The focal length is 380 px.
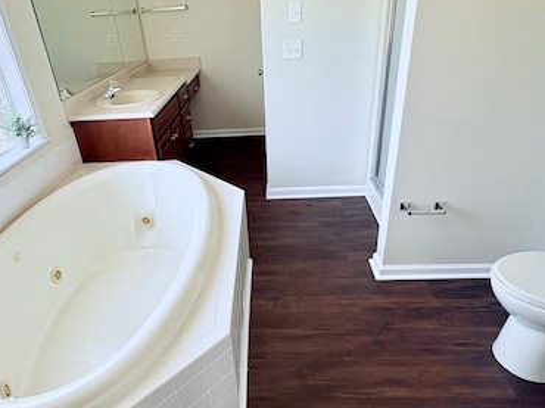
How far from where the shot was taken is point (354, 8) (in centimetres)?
223

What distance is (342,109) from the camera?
2.52m

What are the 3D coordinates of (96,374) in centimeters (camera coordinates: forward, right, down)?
(95, -45, 43)

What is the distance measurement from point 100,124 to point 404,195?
1723mm

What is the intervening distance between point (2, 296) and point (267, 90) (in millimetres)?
1784

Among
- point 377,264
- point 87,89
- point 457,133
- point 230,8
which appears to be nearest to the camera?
point 457,133

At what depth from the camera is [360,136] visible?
2.61 m

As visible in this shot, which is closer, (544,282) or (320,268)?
(544,282)

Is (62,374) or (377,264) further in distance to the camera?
(377,264)

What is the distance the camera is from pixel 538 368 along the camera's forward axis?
152 cm

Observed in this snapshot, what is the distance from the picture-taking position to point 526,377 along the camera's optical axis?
61.0 inches

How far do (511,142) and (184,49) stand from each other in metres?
2.92

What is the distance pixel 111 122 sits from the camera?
219cm

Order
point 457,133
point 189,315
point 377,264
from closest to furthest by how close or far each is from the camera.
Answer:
point 189,315
point 457,133
point 377,264

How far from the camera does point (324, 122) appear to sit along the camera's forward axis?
256 cm

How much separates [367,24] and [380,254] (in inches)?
52.7

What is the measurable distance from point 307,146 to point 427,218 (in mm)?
1017

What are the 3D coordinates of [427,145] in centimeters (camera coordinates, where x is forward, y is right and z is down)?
(171, 66, -26)

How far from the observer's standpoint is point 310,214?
2637 mm

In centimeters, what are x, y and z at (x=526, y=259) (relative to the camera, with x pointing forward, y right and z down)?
(151, 94, 21)

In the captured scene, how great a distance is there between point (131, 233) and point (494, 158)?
1813 mm

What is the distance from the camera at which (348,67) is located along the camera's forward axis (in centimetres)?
239

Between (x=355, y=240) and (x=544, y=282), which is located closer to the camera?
(x=544, y=282)
